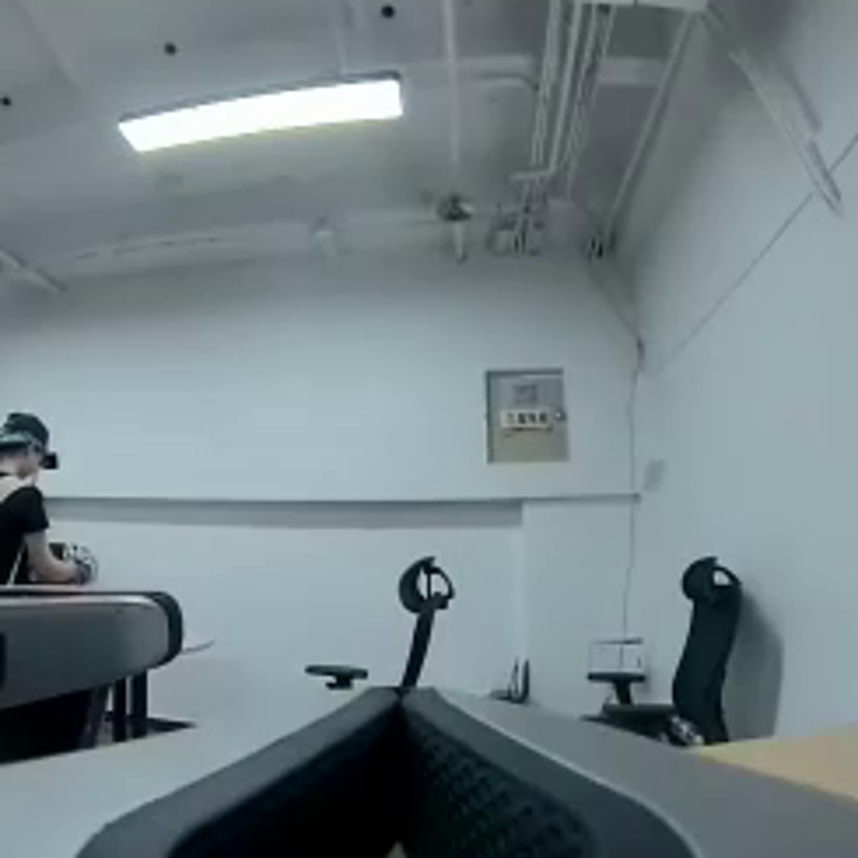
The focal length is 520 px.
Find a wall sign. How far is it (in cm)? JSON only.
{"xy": [527, 414], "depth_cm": 313.8}
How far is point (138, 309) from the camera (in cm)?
351.9
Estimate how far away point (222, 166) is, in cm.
285.3
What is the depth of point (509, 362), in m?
3.212
